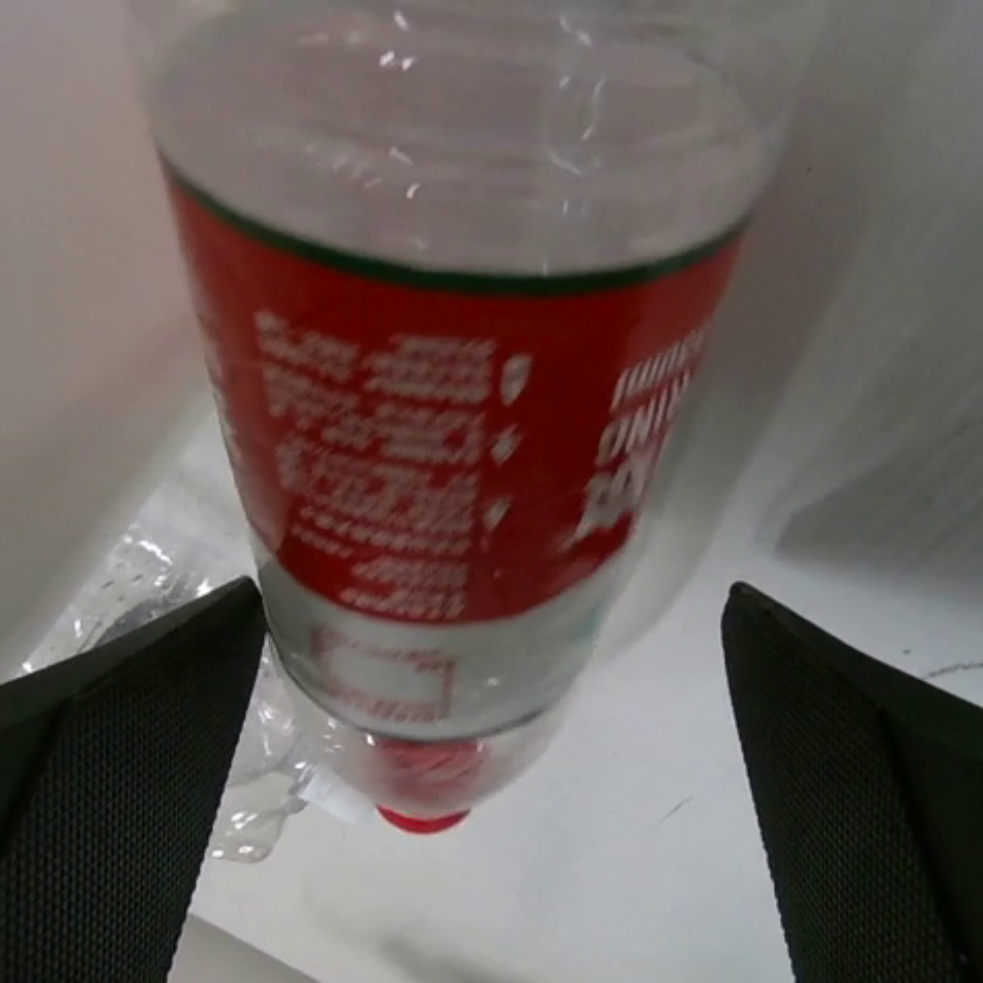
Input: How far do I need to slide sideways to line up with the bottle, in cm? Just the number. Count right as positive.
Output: -0.4
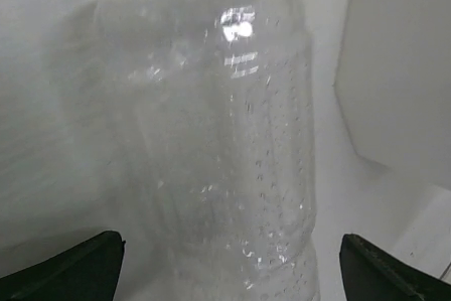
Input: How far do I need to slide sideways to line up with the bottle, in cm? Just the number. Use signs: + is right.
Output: -0.9
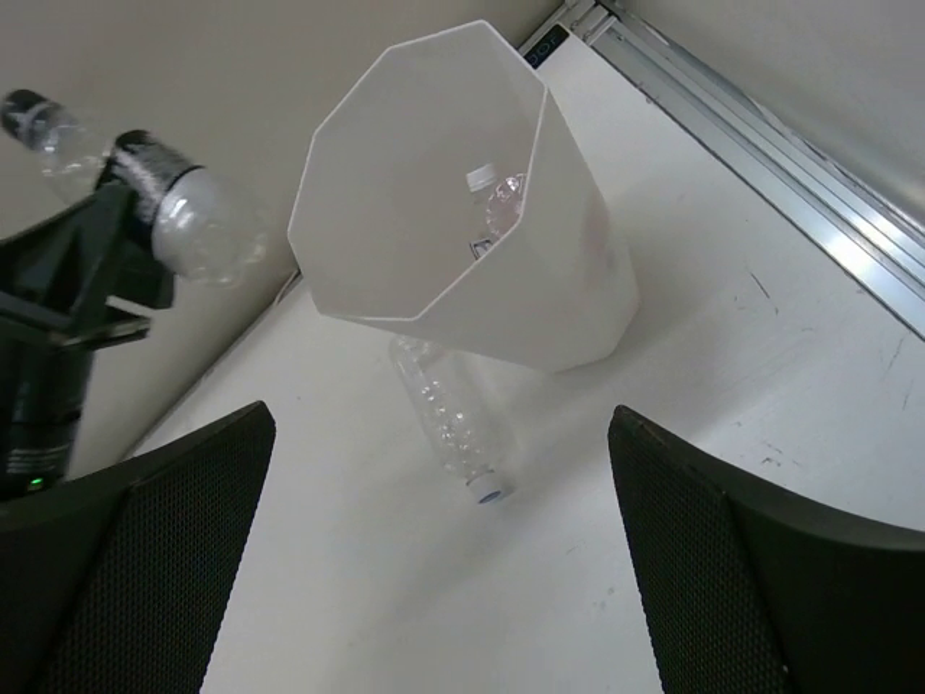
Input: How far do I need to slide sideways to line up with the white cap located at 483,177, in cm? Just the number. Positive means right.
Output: 2.2
